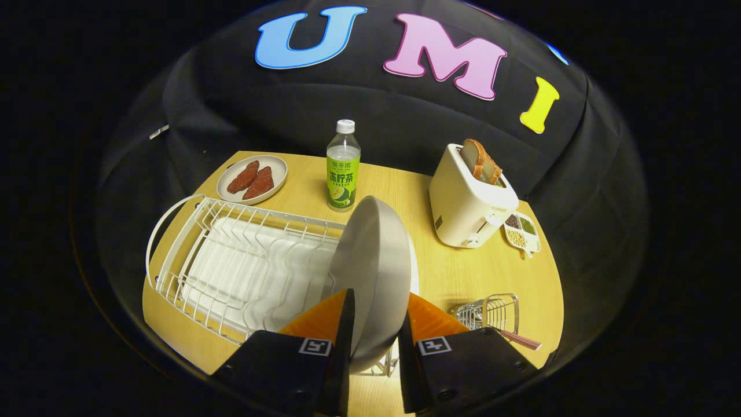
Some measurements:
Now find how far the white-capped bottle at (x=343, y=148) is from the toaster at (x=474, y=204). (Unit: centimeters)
Around 24.2 cm, point to point.
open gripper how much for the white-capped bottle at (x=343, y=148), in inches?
Roughly 2.2 in.
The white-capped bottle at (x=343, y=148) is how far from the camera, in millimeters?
Roughly 292 mm.
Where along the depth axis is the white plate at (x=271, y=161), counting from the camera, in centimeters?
Estimated at 45.3 cm.
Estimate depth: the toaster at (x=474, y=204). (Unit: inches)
It's roughly 11.2 in from the lens.
